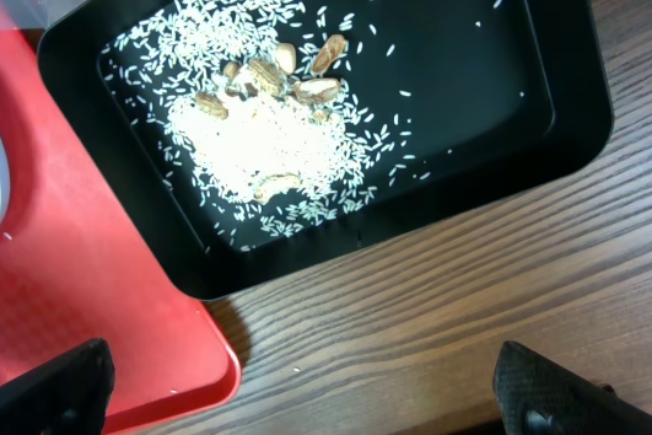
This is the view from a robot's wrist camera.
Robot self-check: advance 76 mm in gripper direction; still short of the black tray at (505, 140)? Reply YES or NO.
YES
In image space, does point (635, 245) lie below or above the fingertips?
above
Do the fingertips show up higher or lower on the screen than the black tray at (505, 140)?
lower
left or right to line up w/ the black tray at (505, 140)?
right
